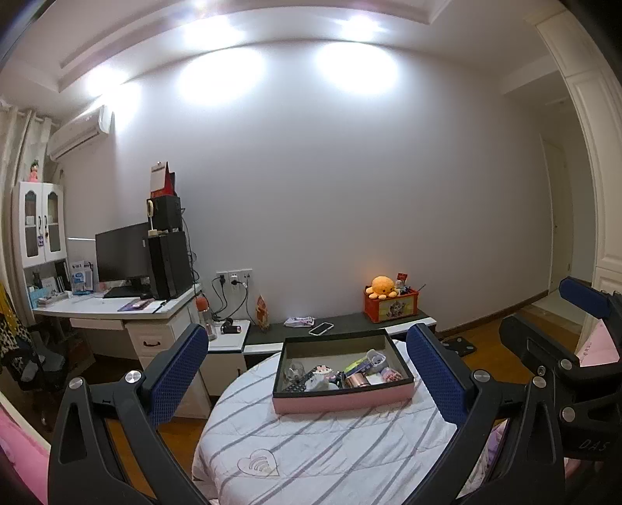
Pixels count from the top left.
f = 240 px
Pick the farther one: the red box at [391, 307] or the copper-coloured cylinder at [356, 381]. I think the red box.
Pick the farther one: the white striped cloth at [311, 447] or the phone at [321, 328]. I think the phone.
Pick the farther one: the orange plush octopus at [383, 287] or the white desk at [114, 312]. I think the orange plush octopus.
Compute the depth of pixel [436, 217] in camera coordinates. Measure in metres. About 1.592m.
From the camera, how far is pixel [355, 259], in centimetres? Pixel [355, 259] sits about 157.1cm away.
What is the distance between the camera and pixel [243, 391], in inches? About 18.5in.
